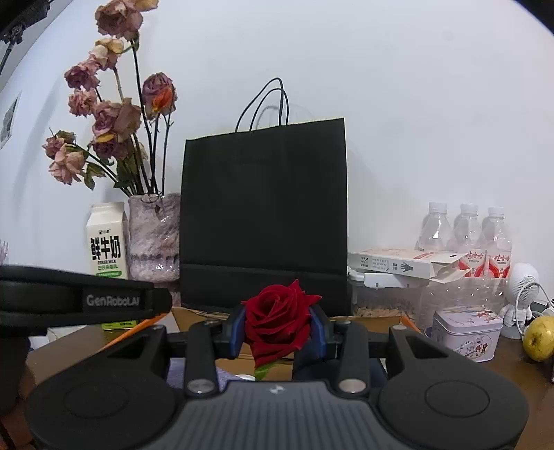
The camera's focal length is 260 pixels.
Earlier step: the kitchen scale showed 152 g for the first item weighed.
**Question:** Which is further off, the point at 466,332 or the spot at pixel 460,290?
**Answer:** spot at pixel 460,290

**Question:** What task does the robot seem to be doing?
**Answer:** It seems to be moving a crumpled red item into or out of an open cardboard box.

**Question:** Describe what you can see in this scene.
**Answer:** A black gripper is holding a crumpled red item in front of an open cardboard box on a table. Behind the box are a large black paper bag with handles, a vase of faded pink flowers, a carton and some clear plastic bottles. The wall in the background is plain and pale.

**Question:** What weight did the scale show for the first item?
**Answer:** The scale showed 152 g for the first item.

**Question:** The spot at pixel 460,290 is how far from the point at 466,332? I need it in m. Number only.
**Answer:** 0.094

**Question:** What depth would a depth sensor at the camera report for the spot at pixel 103,272? I need it in m. Number only.
**Answer:** 0.376

